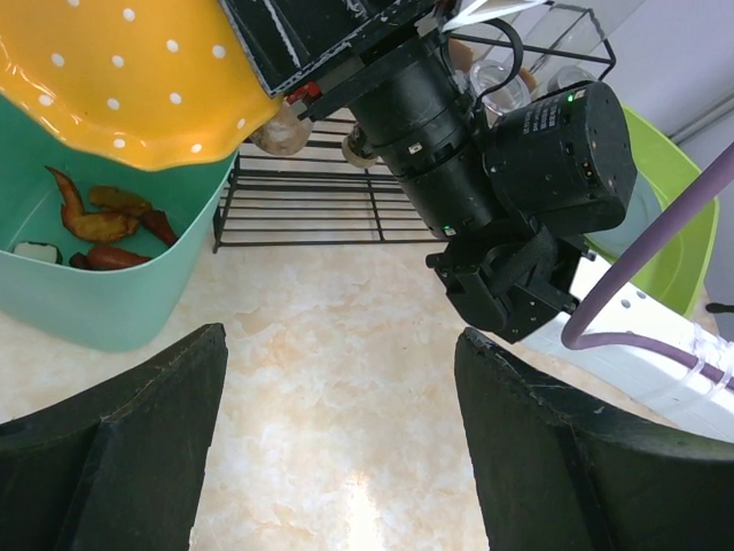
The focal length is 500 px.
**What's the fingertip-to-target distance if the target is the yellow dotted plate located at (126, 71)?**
223mm.

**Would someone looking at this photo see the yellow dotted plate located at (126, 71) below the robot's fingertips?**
No.

